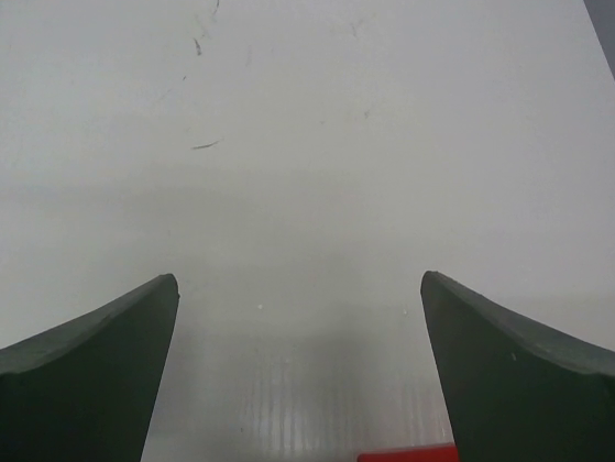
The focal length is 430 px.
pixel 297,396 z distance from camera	18.9 cm
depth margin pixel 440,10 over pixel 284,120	6.2 cm
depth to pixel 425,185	24.9 cm
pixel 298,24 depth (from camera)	29.3 cm
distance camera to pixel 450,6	32.1 cm
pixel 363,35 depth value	29.6 cm
